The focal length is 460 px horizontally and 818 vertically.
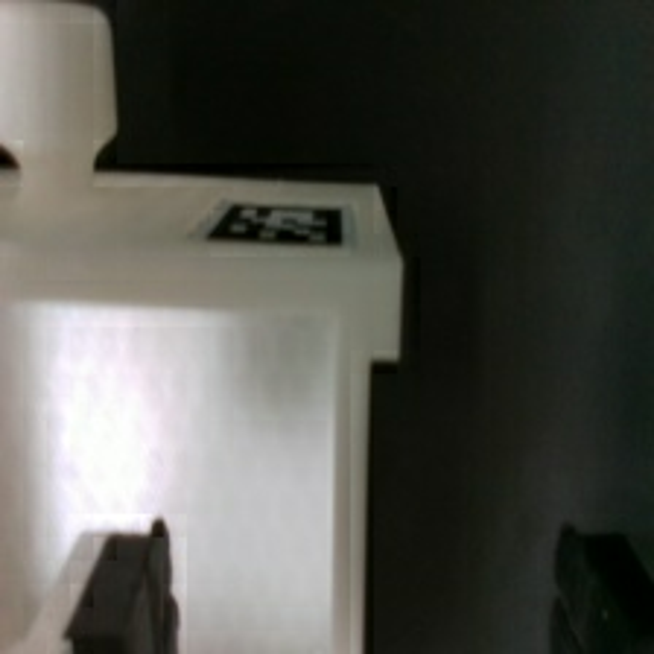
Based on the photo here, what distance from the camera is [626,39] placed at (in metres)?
0.09

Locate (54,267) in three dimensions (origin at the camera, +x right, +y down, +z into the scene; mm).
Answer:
(-35, -4, 58)

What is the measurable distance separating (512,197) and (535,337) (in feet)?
0.06

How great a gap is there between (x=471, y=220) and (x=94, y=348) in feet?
0.28

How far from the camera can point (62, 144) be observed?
72 mm

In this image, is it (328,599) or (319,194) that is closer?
(319,194)

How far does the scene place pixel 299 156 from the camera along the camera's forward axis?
0.10m

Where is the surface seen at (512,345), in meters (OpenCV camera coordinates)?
(0.040, 0.003, 0.103)

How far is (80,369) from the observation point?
0.10 m

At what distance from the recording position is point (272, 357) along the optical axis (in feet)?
0.34

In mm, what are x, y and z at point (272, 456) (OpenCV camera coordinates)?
(-14, 18, 107)

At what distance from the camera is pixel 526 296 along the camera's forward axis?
0.10m

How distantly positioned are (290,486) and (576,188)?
73 millimetres

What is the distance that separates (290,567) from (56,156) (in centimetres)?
7.0

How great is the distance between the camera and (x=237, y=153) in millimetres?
98

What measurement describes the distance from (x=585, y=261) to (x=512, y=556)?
42mm

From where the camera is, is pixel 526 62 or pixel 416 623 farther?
pixel 416 623

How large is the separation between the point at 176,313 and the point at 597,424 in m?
0.10

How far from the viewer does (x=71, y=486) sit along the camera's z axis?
110 millimetres

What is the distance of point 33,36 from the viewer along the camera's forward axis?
0.223 ft
